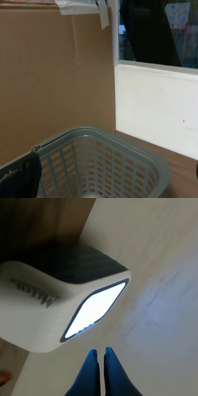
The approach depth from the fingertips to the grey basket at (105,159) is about 0.304 m.
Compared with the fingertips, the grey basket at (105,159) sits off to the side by 0.035 m to the left.
